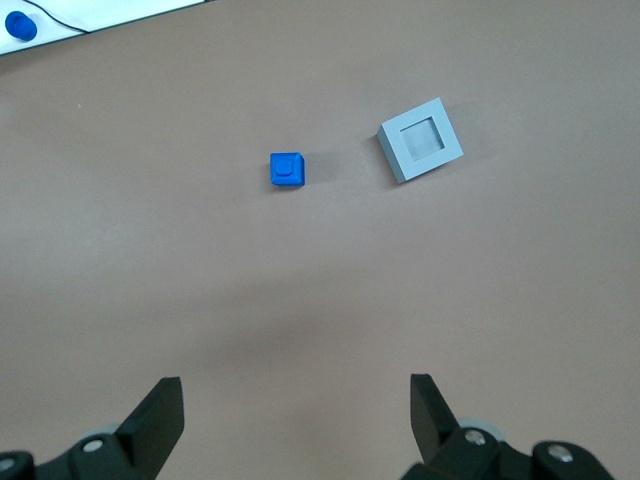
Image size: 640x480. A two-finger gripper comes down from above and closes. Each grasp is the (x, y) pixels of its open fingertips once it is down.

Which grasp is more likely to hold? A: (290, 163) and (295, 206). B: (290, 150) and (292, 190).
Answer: B

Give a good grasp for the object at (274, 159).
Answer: [[266, 170], [309, 170]]

